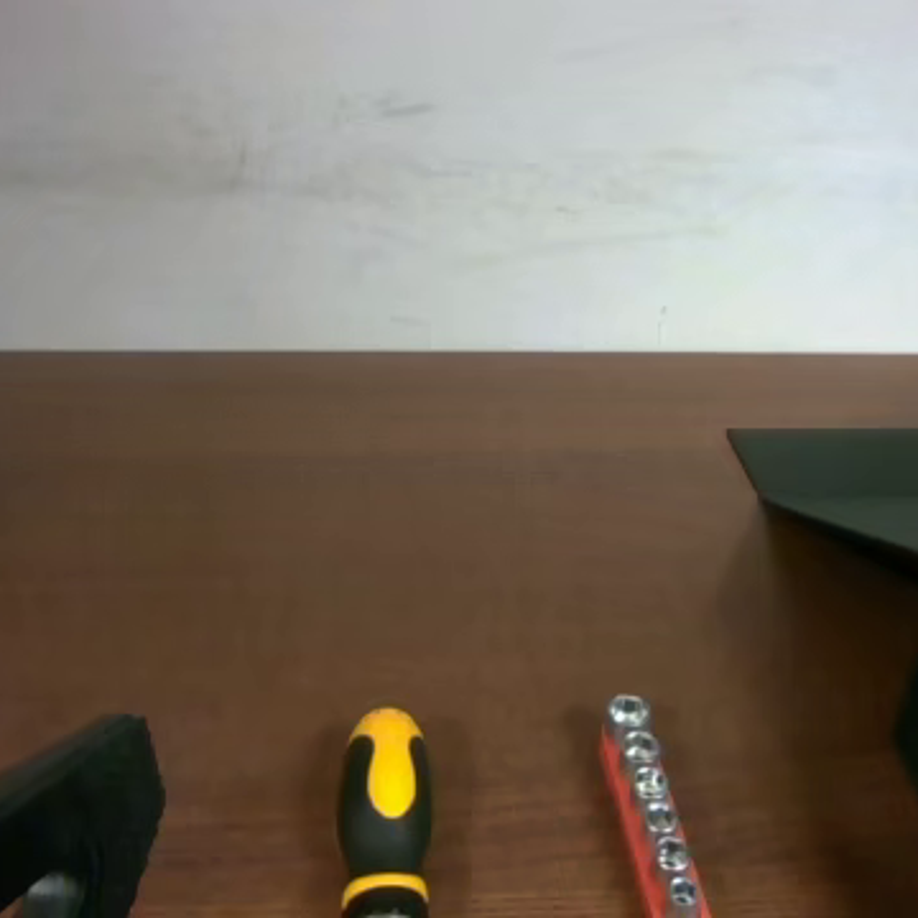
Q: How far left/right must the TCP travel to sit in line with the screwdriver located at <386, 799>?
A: left 5.1cm
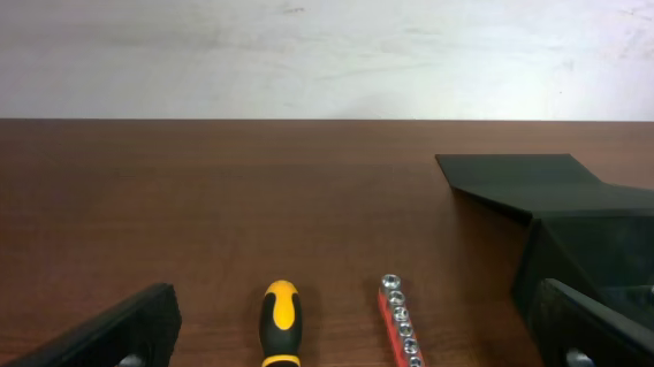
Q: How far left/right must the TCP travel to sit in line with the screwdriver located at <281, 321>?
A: left 5.1cm
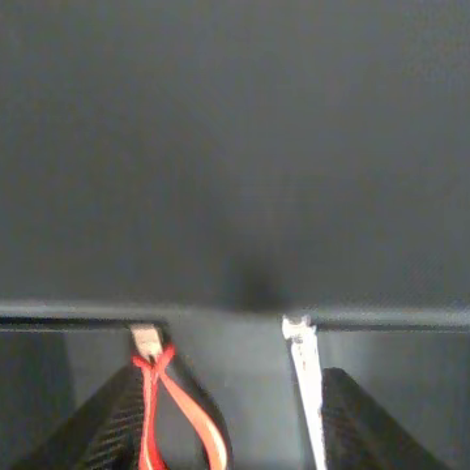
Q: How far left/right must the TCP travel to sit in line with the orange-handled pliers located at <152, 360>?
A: left 4.0cm
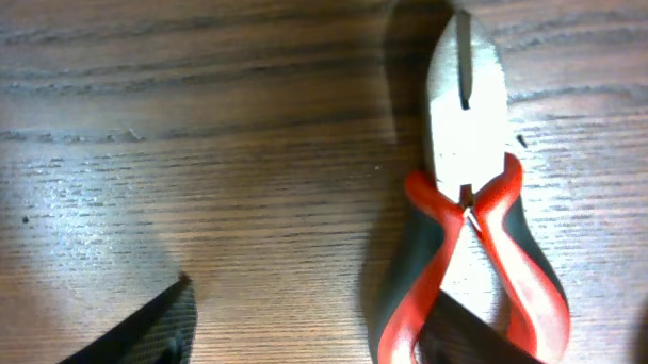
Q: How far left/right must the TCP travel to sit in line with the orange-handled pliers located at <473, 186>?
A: right 3.4cm
